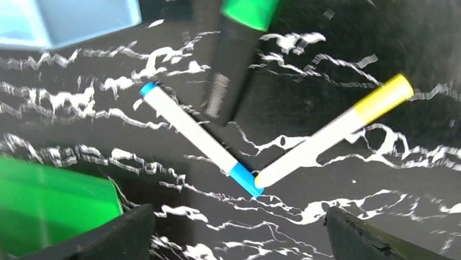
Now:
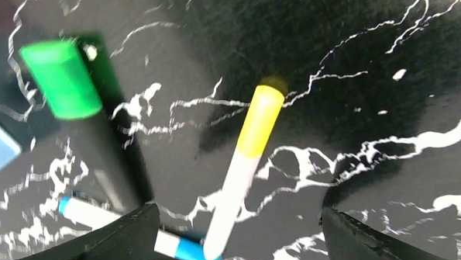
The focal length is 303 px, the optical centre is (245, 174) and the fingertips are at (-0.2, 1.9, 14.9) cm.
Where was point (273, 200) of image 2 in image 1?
[344, 160]
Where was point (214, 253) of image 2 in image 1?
[264, 184]
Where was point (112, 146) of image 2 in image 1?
[247, 61]
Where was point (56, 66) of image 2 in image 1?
out of view
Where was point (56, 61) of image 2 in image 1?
out of view
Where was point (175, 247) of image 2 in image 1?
[231, 167]
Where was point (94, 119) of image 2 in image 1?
[253, 33]
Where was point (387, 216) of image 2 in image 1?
[417, 204]
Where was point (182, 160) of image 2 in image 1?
[292, 99]
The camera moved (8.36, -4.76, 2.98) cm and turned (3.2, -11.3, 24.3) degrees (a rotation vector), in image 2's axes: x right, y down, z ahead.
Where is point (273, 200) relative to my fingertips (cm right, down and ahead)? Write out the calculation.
Match in image 1: (344, 160)
Lens distortion: small
With the camera's turn undone = (344, 160) rotated by (-3.2, 11.3, -24.3) degrees = (400, 120)
Disparity in x = 400 - 273 = 127 px
Pixels from centre = 400 - 245 = 155 px
Depth = (focal length * move right - pixels from centre * move ahead) / disparity = (303 * 8.36 - 155 * 2.98) / 127 = (2533.08 - 461.9) / 127 = 2071.18 / 127 = 16.3 cm
Right of the camera = (x - centre x) * depth / focal length = (273 - 245) * 16.3 / 303 = 1.5 cm
Down from the camera = (y - centre y) * depth / focal length = (200 - 174) * 16.3 / 303 = 1.4 cm
Offset = (right, down, depth) - fingertips = (1.5, 1.4, 16.3) - (-0.2, 1.9, 14.9) = (1.7, -0.5, 1.4) cm
Between the fingers? maybe
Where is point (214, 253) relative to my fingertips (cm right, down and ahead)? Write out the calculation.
Match in image 1: (264, 184)
Lens distortion: small
With the camera's turn undone = (264, 184) rotated by (-3.2, 11.3, -24.3) degrees = (330, 179)
Disparity in x = 330 - 214 = 116 px
Pixels from centre = 330 - 245 = 85 px
Depth = (focal length * move right - pixels from centre * move ahead) / disparity = (303 * 8.36 - 85 * 2.98) / 116 = (2533.08 - 253.3) / 116 = 2279.78 / 116 = 19.7 cm
Right of the camera = (x - centre x) * depth / focal length = (214 - 245) * 19.7 / 303 = -2.0 cm
Down from the camera = (y - centre y) * depth / focal length = (253 - 174) * 19.7 / 303 = 5.1 cm
Offset = (right, down, depth) - fingertips = (-2.0, 5.1, 19.7) - (-0.2, 1.9, 14.9) = (-1.8, 3.2, 4.8) cm
Between the fingers? no
